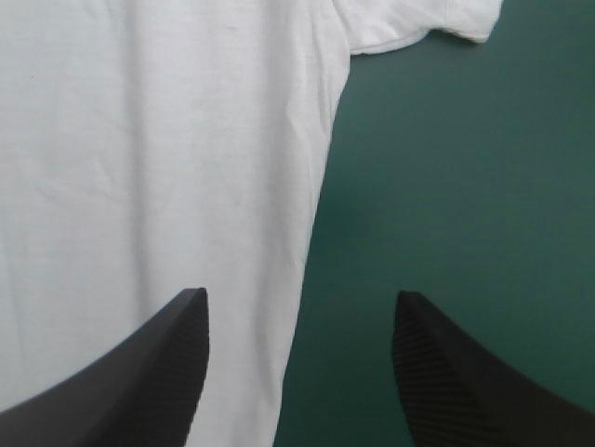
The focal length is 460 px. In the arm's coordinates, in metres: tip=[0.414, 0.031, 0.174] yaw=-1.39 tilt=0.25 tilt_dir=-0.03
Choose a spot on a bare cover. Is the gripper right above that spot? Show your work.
Bare cover: pixel (307, 121)
Spot straight below the gripper: (288, 246)
Error right in the image ≈ 0.009 m
Error up in the image ≈ 0.058 m
Image right, in the arm's axes = (cos(yaw), sin(yaw)) = (cos(-1.39), sin(-1.39)) = (0.180, -0.984)
Image up, in the arm's axes = (-sin(yaw), cos(yaw)) = (0.984, 0.180)
Move = error right · image right + error up · image up = 0.009 · (0.180, -0.984) + 0.058 · (0.984, 0.180) = (0.059, 0.002) m
New position = tip + move = (0.414, 0.031) + (0.059, 0.002) = (0.473, 0.033) m
Length of the move = √(0.059² + 0.002²) = 0.059 m
Lined up (within 0.02 m)? 0.059 ≥ 0.02, so no
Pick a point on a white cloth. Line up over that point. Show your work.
White cloth: pixel (159, 140)
Spot straight below the gripper: (288, 246)
Error right in the image ≈ -0.058 m
Error up in the image ≈ 0.048 m
Image right, in the arm's axes = (cos(yaw), sin(yaw)) = (cos(-1.39), sin(-1.39)) = (0.180, -0.984)
Image up, in the arm's axes = (-sin(yaw), cos(yaw)) = (0.984, 0.180)
Move = error right · image right + error up · image up = -0.058 · (0.180, -0.984) + 0.048 · (0.984, 0.180) = (0.037, 0.066) m
New position = tip + move = (0.414, 0.031) + (0.037, 0.066) = (0.451, 0.097) m
Length of the move = √(0.037² + 0.066²) = 0.076 m
Lined up to begin with (within 0.02 m)? 0.076 ≥ 0.02, so no
